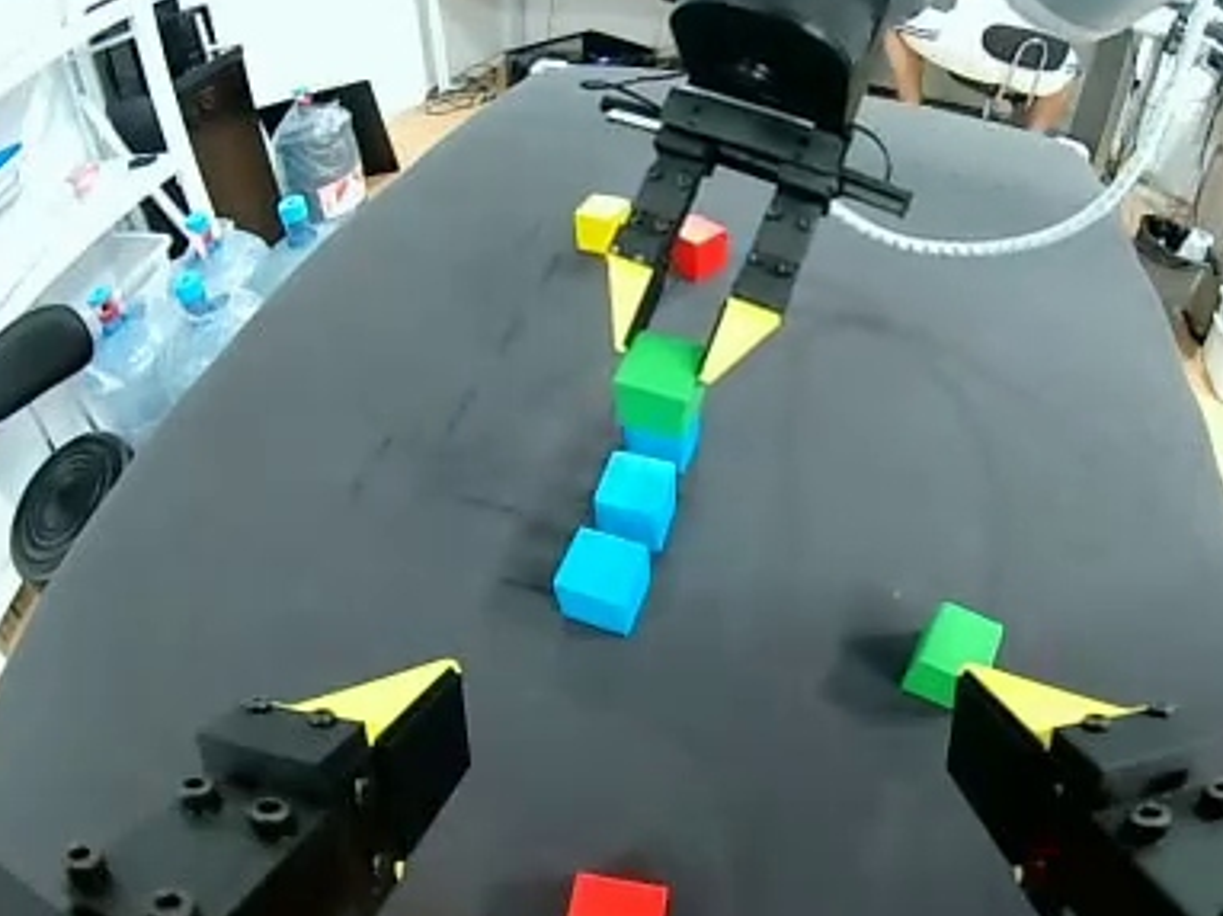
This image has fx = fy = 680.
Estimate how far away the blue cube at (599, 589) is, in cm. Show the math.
Actual size ≈ 3.7 cm
Opposite edges: (589, 622), (616, 536)
Size in the image = sqrt((616 - 589)^2 + (622 - 536)^2) = 90 px
Depth = focal length * actual size / size in the image = 680 * 3.7 / 90 = 28.0 cm
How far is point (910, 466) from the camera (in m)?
0.343
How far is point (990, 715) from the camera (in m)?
0.087
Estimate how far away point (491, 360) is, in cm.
38.9
